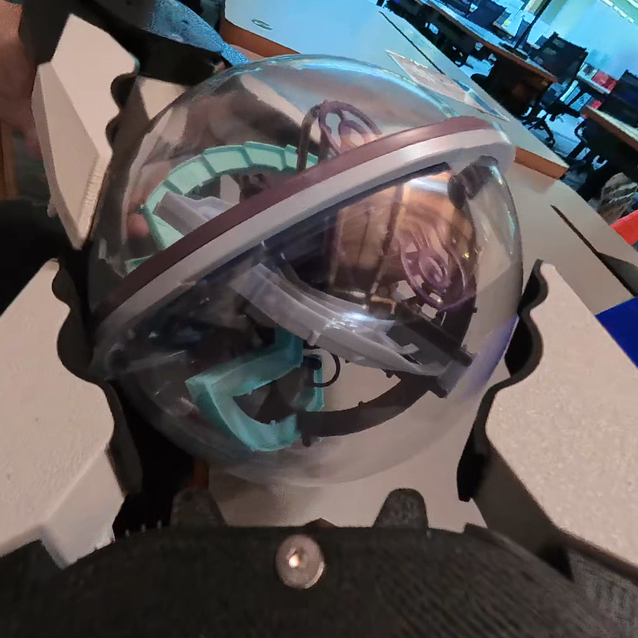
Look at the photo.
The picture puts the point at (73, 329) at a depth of 9 cm.
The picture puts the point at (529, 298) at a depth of 12 cm.
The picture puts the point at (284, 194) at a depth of 9 cm.
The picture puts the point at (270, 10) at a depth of 72 cm.
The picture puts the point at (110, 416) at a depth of 7 cm.
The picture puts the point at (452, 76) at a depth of 107 cm.
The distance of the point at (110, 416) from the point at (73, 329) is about 3 cm.
